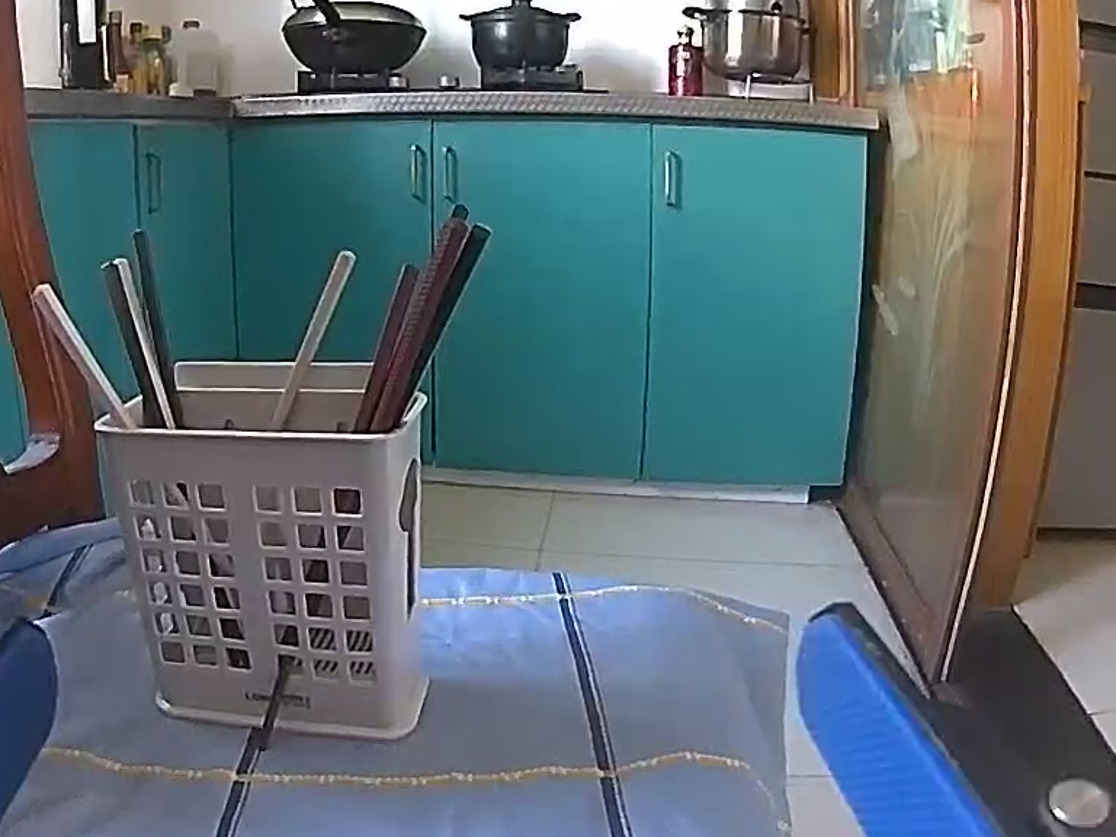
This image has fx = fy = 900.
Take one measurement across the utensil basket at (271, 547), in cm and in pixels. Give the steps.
Actual size ≈ 18.0 cm
Edge pixels: (259, 363), (263, 717)
Apparent size = √((263 − 259)² + (717 − 363)²) = 354 px
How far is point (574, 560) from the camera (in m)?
1.537
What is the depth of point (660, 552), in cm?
155.0
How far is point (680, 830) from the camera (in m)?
0.322
